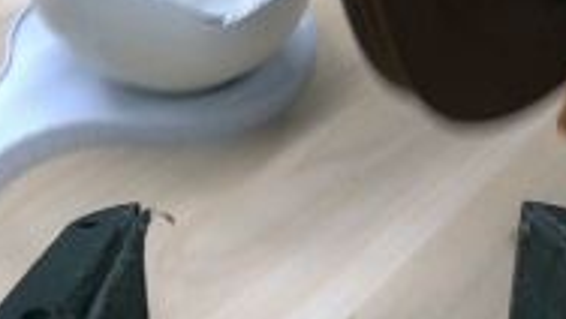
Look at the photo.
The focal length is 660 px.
What's the distance to point <124, 254> from the camera position?

roughly 9.0cm

point <182, 109> or point <492, 275> nearer to camera

point <492, 275>

Report the depth value at point <176, 278>.

roughly 25.8cm

Which is further off, point <91, 115> or point <64, 299>?

point <91, 115>

Would you say point <350, 179> lies more than 44cm from where the camera is? Yes or no?

no

For the log: distance between point <91, 115> and point <492, 275>?

roughly 19.4cm

